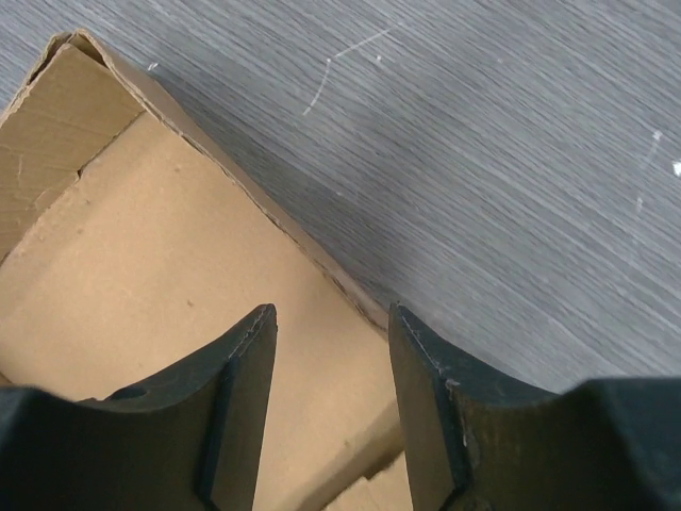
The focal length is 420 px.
How far from the camera would you say the box located at [160, 277] is in millimetres? Return JSON.
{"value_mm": 220}
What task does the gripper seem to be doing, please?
Reaching toward a cardboard box's edge
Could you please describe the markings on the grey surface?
Fine streaks with a few whitish scratches and specks
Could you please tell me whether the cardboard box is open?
Yes, the cardboard box is open.
